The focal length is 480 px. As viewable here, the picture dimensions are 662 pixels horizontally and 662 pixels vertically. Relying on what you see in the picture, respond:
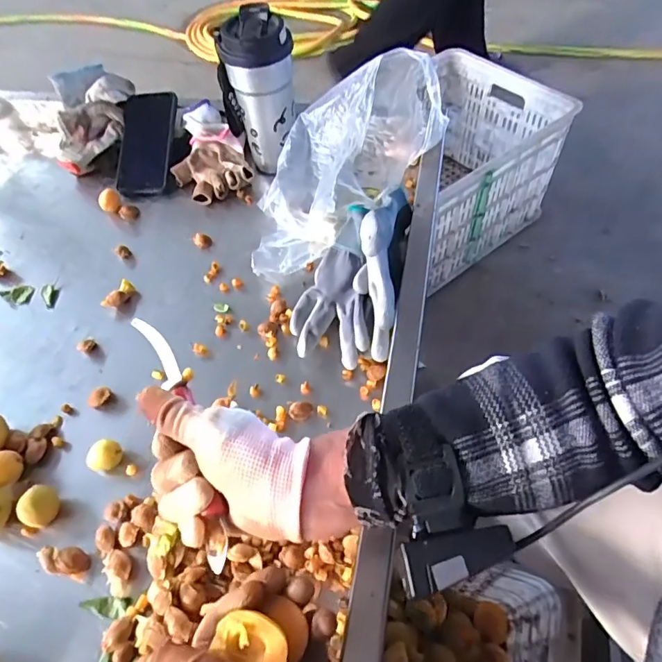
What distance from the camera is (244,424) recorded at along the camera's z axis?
0.314 meters

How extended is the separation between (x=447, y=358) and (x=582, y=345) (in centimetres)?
68.5

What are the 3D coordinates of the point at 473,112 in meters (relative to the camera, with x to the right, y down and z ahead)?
(0.364, -0.557, 1.231)

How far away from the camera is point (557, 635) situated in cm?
48.3

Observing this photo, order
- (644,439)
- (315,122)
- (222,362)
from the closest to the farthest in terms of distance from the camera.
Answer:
(644,439) < (222,362) < (315,122)

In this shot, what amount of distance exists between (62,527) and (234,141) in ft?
1.706

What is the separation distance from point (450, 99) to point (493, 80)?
129 millimetres

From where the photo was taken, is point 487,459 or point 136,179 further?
point 136,179

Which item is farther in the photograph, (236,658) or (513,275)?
(513,275)

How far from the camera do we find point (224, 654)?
0.281m

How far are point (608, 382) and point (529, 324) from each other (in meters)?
0.778

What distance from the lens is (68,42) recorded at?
159.3 cm

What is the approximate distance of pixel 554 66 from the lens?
5.396ft

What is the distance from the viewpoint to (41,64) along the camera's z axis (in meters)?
1.557

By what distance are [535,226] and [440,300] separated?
35.9 centimetres

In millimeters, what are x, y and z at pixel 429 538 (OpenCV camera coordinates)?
(60, 126, 294)

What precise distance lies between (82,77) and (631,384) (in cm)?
78.3

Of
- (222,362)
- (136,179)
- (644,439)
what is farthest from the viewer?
(136,179)

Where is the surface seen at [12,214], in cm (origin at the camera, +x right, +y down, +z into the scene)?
(-46.3, -16.9, 70.0)

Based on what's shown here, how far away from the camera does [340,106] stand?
23.11 inches

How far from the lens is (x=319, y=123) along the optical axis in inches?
23.79

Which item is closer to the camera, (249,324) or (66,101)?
(249,324)

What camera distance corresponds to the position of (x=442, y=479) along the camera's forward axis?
0.951ft
